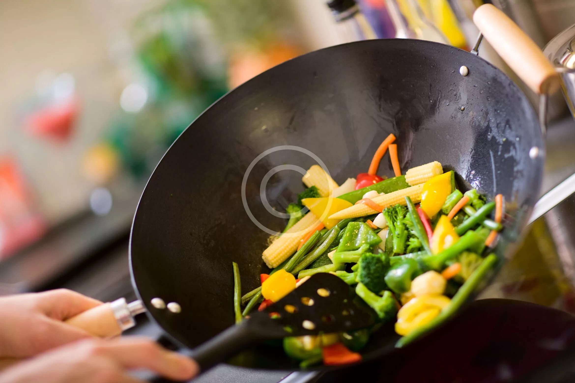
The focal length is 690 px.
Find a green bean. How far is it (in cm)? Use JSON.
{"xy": [454, 301], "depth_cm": 40.8}
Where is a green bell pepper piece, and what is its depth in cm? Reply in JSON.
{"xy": [377, 187], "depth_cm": 55.0}
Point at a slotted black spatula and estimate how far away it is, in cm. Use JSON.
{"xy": [293, 319], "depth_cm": 42.6}
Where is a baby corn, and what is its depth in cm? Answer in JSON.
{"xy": [381, 202], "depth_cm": 52.6}
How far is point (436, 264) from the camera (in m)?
0.440
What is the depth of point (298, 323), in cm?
42.4
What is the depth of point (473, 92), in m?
0.493
